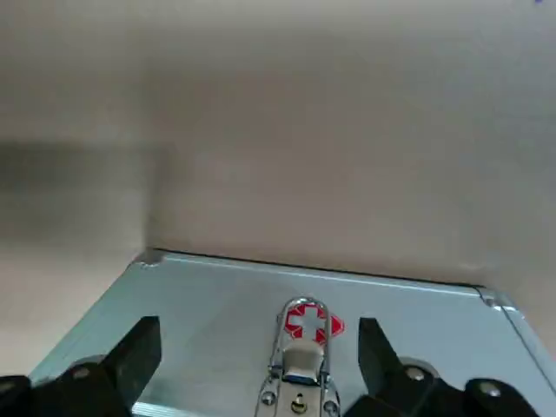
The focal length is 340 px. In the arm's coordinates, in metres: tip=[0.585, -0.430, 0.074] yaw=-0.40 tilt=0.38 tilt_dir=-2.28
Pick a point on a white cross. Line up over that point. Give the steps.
White cross: at (312, 322)
Going straight down, the gripper lands at: (282, 237)
Offset right in the image ≈ 0.023 m
Offset up in the image ≈ -0.014 m
Image right, in the arm's axes = (cos(yaw), sin(yaw)) = (cos(-0.40), sin(-0.40)) = (0.921, -0.389)
Image up, in the arm's axes = (-sin(yaw), cos(yaw)) = (0.389, 0.921)
Move = offset right × image right + offset up × image up = 0.023 × (0.921, -0.389) + (-0.014) × (0.389, 0.921) = (0.016, -0.022) m
Goal = tip + move = (0.585, -0.430) + (0.016, -0.022) = (0.601, -0.452) m
Length of the move = √(0.016² + (-0.022)²) = 0.027 m
Lined up to begin with (within 0.02 m)? 0.027 ≥ 0.02, so no
